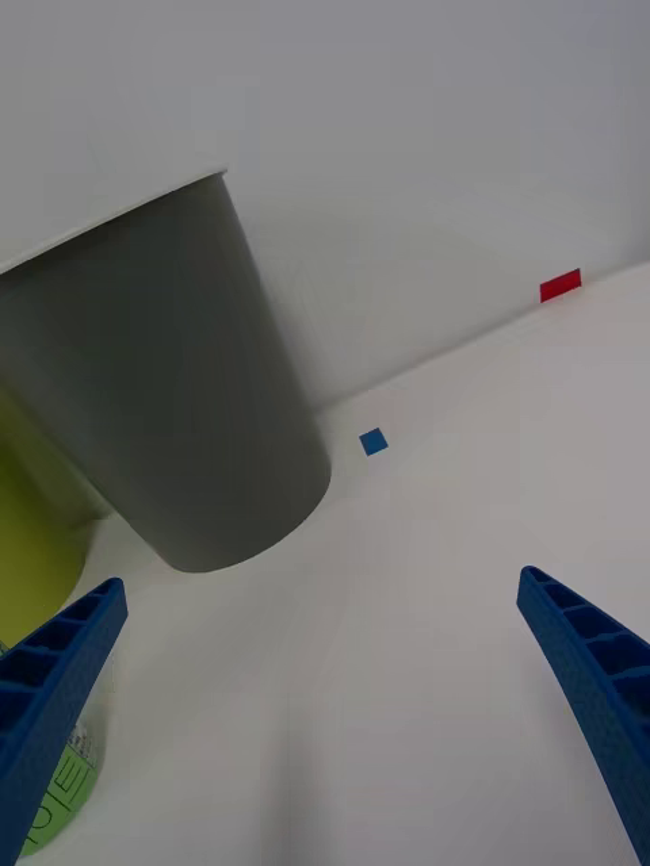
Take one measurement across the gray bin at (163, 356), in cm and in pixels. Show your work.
Physical size ≈ 15.6 cm
Opposite edges: (52, 433), (281, 347)
Apparent size = sqrt((281 - 52)^2 + (433 - 347)^2) = 245 px
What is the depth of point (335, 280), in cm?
49.1
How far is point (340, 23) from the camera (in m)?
0.408
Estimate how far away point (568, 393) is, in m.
0.385
